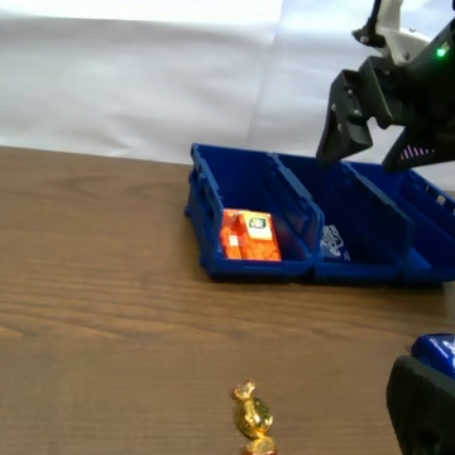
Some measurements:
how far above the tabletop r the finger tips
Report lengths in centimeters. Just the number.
16.6
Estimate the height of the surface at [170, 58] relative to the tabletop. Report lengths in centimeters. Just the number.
14.6
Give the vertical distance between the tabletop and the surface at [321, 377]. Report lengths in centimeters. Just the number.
0.0
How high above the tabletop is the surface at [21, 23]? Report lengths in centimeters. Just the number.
16.0
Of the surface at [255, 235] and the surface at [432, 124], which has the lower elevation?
surface at [255, 235]
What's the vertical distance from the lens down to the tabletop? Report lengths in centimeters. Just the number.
24.7
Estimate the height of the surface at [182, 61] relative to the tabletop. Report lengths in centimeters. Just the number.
14.5
